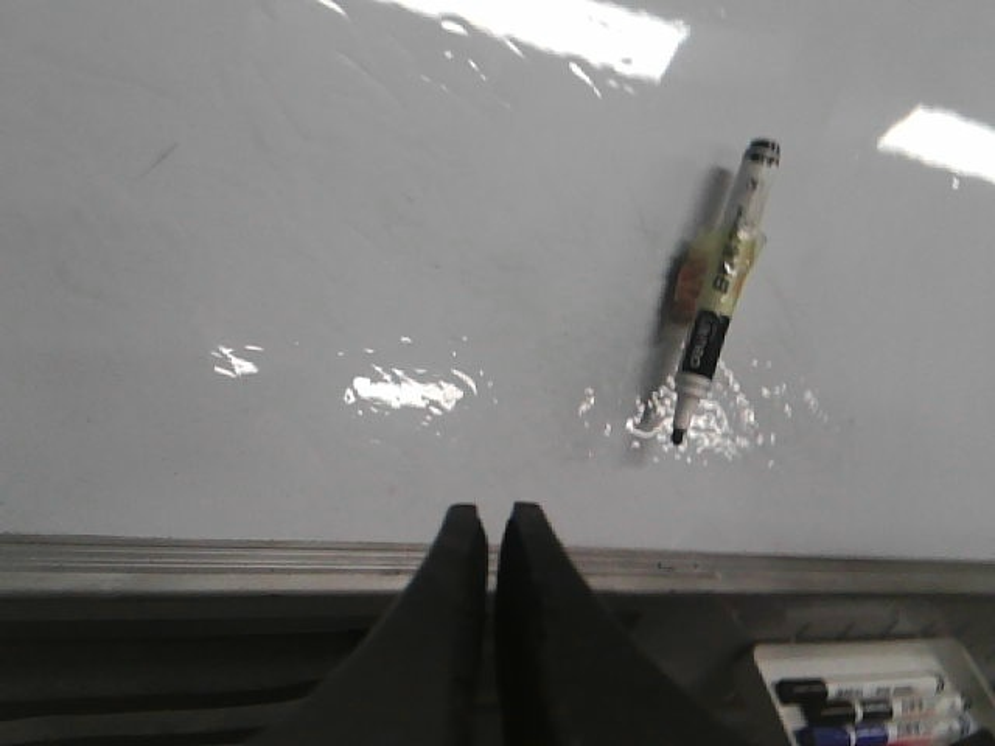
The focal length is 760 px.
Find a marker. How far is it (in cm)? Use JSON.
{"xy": [734, 247], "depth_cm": 31.4}
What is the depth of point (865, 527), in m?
0.380
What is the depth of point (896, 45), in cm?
37.7
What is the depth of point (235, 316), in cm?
26.4
